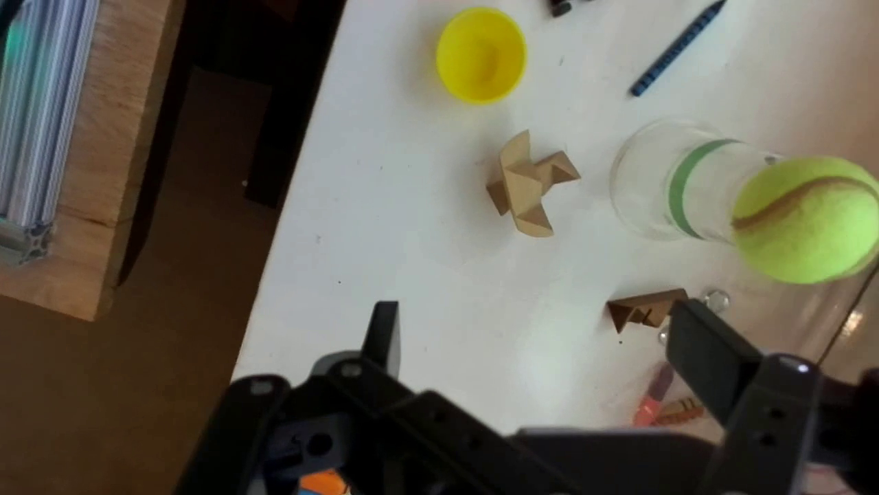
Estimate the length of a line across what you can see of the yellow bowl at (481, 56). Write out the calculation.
Real span ≈ 5.9 cm
Opposite edges: (435, 56), (527, 56)
Apparent span = 527 - 435 = 92 px
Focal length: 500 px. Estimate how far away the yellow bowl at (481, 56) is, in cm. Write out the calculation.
Depth = focal length · real span / apparent span = 500 · 5.9 / 92 = 32.1 cm
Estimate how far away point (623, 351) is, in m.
0.42
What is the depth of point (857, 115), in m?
0.38
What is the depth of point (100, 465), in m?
1.44
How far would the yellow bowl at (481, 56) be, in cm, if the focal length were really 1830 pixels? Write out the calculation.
Depth = focal length · real span / apparent span = 1830 · 5.9 / 92 = 117.4 cm
